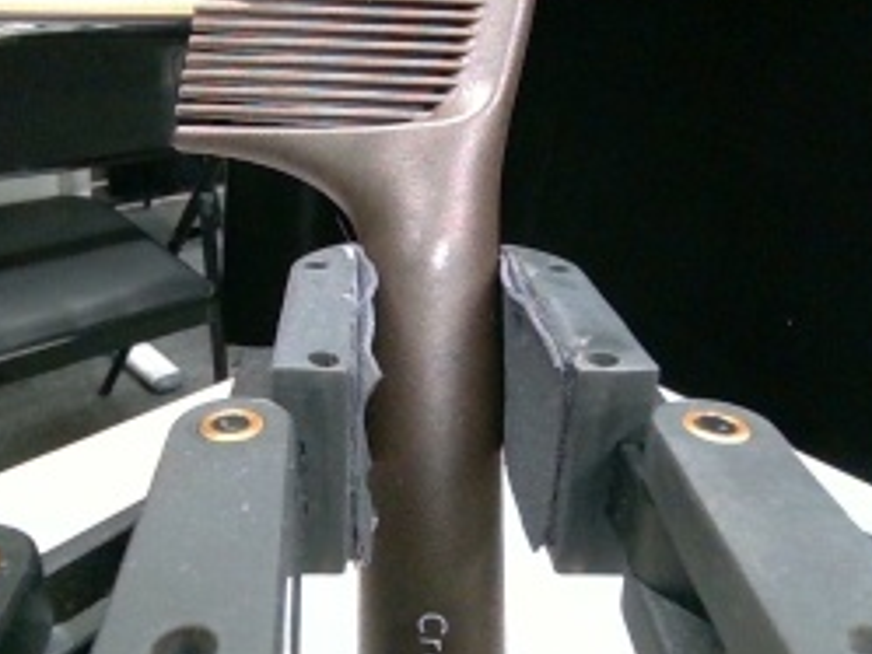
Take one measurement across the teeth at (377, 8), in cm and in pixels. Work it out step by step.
Physical size ≈ 4.1 cm
Edge pixels: (201, 8), (478, 8)
Apparent size = 478 − 201 = 277 px
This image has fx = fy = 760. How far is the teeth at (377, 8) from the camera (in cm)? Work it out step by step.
Depth = focal length × physical size ÷ apparent size = 760 × 4.1 ÷ 277 = 11.2 cm
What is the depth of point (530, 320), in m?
0.09
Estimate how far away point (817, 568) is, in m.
0.06
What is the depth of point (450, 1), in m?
0.11
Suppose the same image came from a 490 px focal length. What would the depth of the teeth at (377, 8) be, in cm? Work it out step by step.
Depth = focal length × physical size ÷ apparent size = 490 × 4.1 ÷ 277 = 7.3 cm
